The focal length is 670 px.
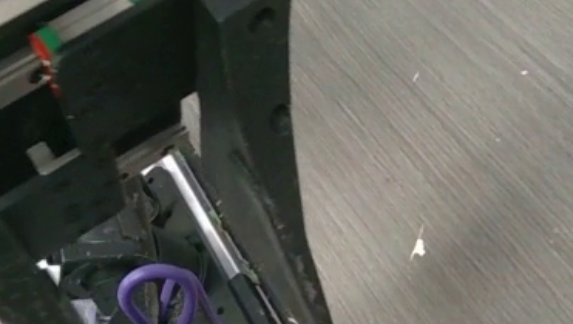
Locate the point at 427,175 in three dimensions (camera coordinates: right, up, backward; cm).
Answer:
(9.0, -1.0, -46.2)

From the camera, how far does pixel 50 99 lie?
16.4cm

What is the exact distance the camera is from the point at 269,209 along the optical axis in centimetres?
19.7

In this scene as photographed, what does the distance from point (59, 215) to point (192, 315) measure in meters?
0.095

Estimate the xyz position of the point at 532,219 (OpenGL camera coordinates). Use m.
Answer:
(0.142, -0.035, -0.422)

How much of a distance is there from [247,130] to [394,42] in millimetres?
344

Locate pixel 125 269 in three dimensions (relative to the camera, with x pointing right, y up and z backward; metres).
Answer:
(-0.101, -0.067, -0.406)

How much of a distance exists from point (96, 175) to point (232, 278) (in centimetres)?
32.5

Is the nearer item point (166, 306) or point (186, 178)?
point (166, 306)

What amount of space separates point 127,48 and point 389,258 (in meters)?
0.327

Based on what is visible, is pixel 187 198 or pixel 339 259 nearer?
pixel 339 259

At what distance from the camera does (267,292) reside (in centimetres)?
49.5

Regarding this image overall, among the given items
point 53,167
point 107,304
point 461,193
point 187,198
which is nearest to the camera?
point 53,167

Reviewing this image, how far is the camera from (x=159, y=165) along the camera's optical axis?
58.0 cm

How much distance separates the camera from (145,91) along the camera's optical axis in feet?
0.585

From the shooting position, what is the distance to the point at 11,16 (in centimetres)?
14.7

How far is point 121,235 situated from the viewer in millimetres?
408

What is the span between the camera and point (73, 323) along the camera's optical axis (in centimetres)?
17.5

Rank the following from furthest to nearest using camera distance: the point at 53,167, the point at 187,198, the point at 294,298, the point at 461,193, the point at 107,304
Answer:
the point at 187,198
the point at 461,193
the point at 107,304
the point at 294,298
the point at 53,167

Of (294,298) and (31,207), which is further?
(294,298)

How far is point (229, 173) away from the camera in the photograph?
204mm

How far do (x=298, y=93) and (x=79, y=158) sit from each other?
36.5 centimetres

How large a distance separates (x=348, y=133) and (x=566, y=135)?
141 millimetres
